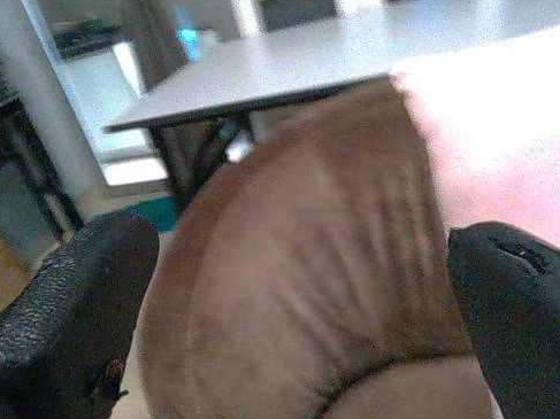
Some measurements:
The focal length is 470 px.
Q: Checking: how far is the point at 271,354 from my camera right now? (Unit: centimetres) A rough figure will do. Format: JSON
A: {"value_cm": 57}
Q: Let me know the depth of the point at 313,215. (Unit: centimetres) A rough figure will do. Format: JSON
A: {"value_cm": 61}
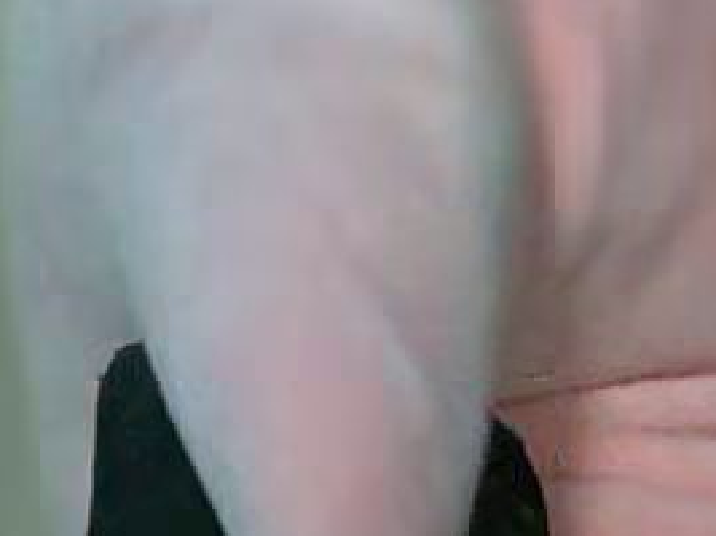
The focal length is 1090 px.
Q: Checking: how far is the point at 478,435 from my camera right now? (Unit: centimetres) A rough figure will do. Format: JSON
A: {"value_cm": 7}
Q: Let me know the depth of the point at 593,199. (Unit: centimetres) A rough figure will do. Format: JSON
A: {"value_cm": 9}
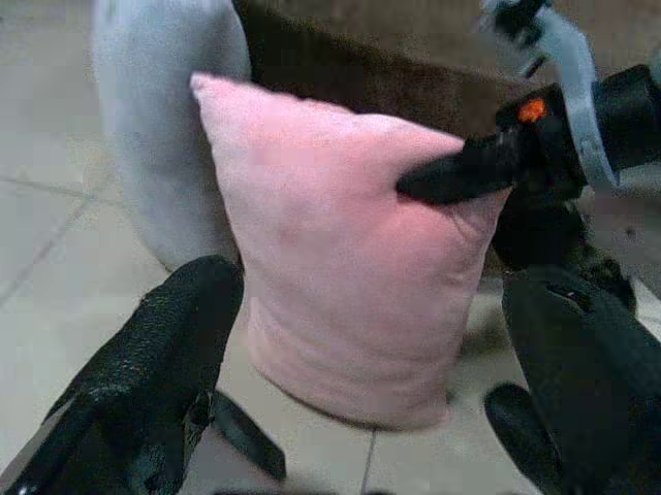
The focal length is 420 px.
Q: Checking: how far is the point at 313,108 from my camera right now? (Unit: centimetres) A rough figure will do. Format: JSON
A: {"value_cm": 35}
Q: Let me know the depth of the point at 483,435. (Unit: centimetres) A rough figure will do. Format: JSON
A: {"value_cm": 55}
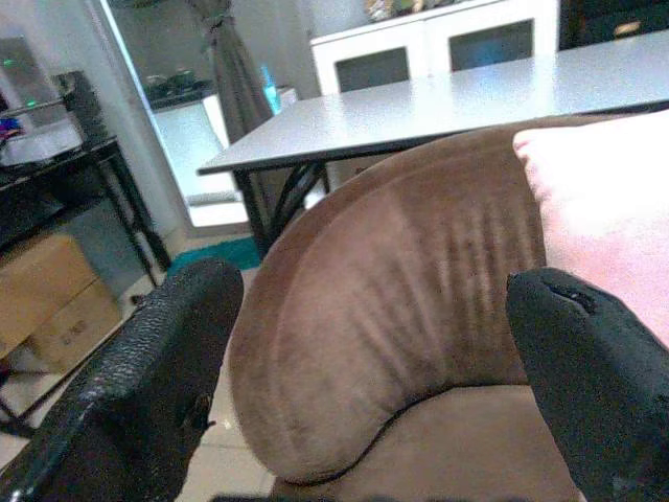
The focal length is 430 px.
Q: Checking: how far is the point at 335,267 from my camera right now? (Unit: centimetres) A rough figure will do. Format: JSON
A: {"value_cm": 60}
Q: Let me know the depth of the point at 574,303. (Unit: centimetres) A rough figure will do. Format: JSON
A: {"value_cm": 8}
